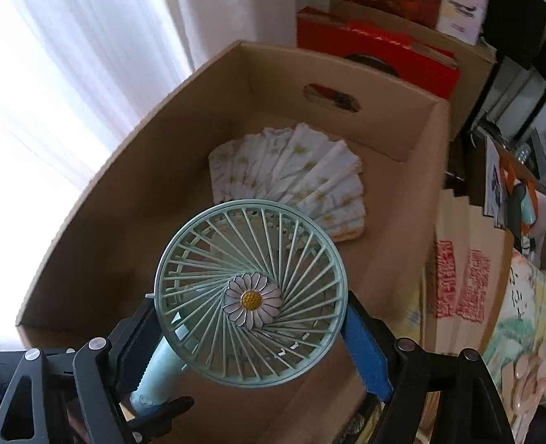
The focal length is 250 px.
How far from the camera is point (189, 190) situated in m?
0.273

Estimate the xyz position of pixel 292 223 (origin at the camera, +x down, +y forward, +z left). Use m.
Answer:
(0.001, 0.113, -0.009)

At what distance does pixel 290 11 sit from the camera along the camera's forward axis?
0.824ft

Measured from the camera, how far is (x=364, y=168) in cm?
27.0

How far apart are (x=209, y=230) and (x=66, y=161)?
26.7cm

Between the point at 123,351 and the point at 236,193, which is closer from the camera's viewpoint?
the point at 123,351

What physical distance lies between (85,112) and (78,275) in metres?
0.183

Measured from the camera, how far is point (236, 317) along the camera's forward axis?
0.101 m

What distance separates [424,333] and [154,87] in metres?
0.411

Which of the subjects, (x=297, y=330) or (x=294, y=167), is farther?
(x=294, y=167)

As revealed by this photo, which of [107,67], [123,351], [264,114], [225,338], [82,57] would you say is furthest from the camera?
[264,114]

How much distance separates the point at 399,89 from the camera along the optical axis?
0.191 m

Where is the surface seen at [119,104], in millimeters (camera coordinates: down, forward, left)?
(-142, 236, 180)

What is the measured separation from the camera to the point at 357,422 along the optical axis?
0.164m

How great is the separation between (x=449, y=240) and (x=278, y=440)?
0.234 meters

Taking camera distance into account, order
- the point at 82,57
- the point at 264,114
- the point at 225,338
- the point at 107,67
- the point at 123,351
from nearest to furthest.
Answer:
the point at 123,351 < the point at 225,338 < the point at 82,57 < the point at 107,67 < the point at 264,114

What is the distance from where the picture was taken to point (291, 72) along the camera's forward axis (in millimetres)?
241

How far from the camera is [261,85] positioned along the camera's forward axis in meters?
0.276

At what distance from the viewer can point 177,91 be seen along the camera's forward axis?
0.200 m

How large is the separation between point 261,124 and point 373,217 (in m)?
0.180

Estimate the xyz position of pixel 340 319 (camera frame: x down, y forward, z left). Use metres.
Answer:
(0.042, 0.100, -0.029)

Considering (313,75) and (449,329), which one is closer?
(449,329)

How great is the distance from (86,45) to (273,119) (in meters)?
0.247
